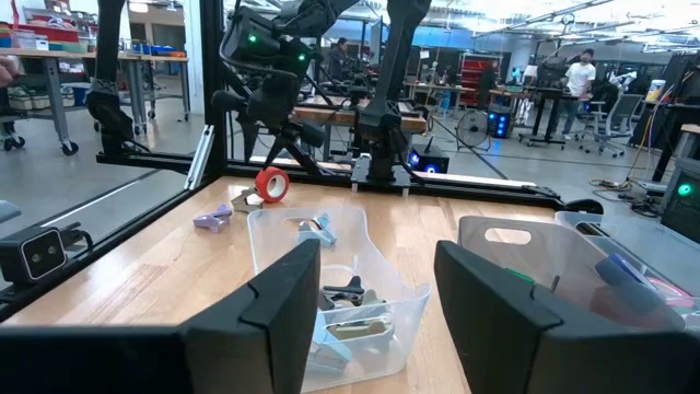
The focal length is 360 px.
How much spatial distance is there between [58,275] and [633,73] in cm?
584.8

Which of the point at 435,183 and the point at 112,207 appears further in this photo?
the point at 112,207

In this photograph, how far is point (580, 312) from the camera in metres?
0.063

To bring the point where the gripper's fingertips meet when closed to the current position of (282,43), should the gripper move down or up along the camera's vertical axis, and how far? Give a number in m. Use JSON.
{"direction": "up", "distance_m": 0.247}

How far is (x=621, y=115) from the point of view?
4.324m

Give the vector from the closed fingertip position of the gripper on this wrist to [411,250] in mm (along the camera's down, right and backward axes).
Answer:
(59, 83, -414)

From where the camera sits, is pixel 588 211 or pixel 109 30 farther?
pixel 109 30

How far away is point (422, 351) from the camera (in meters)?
0.333

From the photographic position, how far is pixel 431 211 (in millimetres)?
668

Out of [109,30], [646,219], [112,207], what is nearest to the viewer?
[109,30]

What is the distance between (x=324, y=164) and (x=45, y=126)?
5080mm

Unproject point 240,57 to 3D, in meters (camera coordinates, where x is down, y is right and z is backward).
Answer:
(-0.200, -0.155, -0.507)

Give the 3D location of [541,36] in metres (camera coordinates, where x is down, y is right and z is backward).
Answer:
(-2.101, 2.533, -4.602)

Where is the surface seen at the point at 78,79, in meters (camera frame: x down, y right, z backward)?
(-1.200, -2.742, -3.574)

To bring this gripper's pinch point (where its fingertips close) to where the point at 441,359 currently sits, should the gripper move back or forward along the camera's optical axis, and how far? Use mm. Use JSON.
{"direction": "forward", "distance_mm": 216}

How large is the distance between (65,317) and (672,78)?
4.757m

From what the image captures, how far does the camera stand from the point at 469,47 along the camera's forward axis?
15.205 feet

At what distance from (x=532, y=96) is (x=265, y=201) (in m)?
4.880

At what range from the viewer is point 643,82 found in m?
4.377

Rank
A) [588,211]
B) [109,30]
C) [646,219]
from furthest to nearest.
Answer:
[646,219], [109,30], [588,211]

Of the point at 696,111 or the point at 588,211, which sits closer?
the point at 588,211

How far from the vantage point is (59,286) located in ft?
1.254

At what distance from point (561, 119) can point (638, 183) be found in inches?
68.52

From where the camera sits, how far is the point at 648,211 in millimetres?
3216

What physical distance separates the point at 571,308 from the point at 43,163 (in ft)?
13.624

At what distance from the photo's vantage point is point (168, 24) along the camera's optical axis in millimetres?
4238

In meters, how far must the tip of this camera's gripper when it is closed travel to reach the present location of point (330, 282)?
0.331
